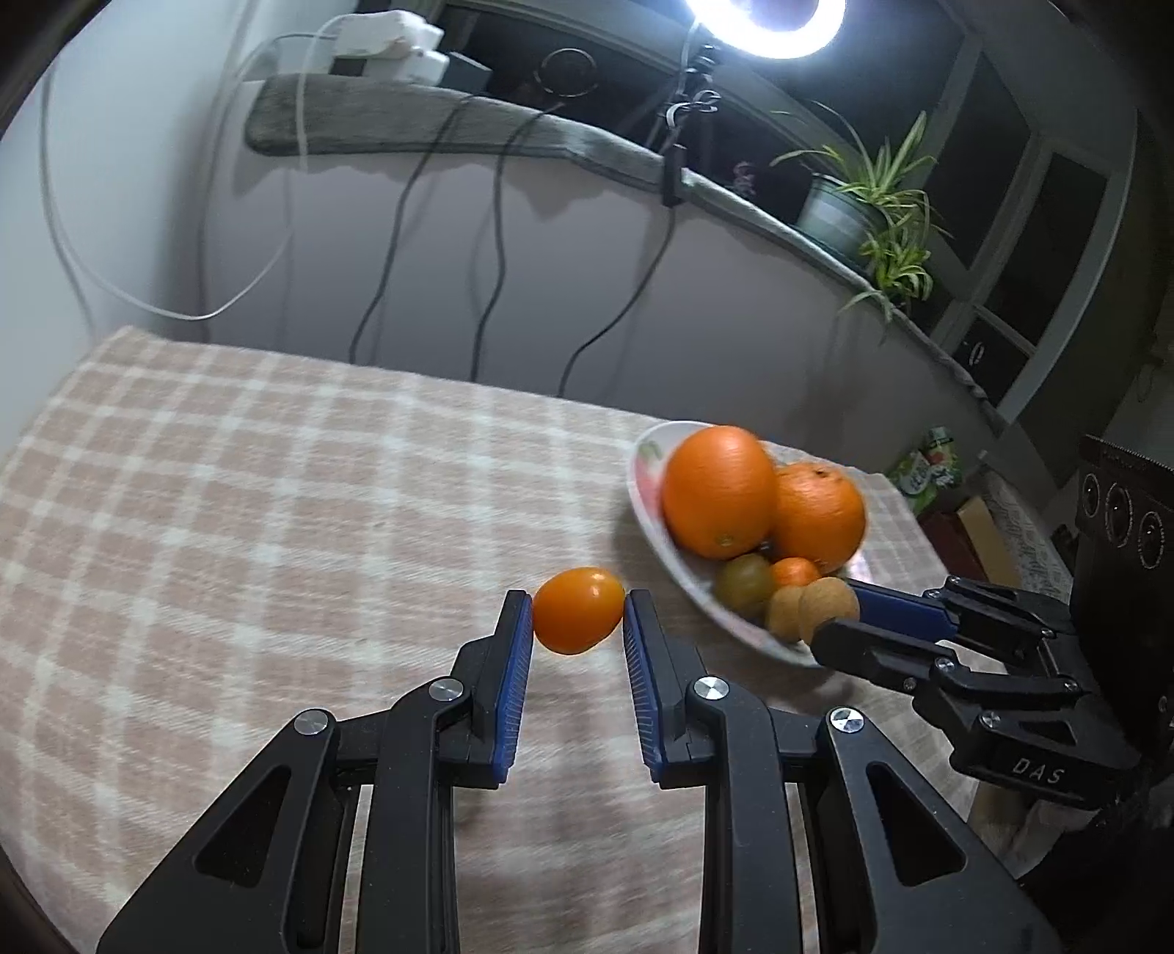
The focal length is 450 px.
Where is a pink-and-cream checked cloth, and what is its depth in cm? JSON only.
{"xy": [221, 514], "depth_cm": 15.3}
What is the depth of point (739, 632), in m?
0.18
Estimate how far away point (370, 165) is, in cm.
29.9
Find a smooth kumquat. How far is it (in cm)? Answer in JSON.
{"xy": [578, 610], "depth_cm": 11.7}
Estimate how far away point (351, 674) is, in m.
0.14
